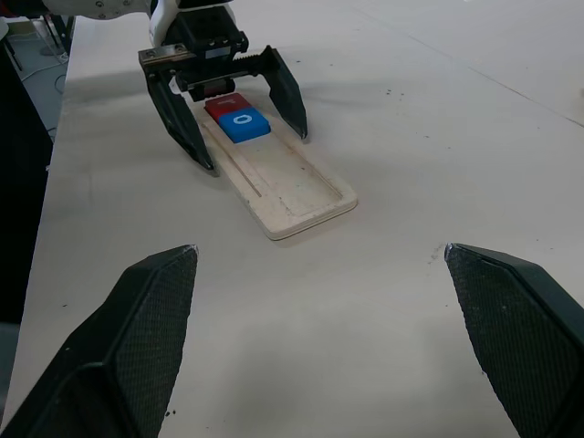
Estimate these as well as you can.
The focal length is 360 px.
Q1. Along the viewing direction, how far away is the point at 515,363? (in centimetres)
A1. Roughly 7.2 centimetres.

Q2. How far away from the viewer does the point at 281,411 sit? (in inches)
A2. Roughly 5.1 inches.

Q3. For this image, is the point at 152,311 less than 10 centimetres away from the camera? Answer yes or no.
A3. Yes.

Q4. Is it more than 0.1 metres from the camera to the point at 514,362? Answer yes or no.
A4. No.

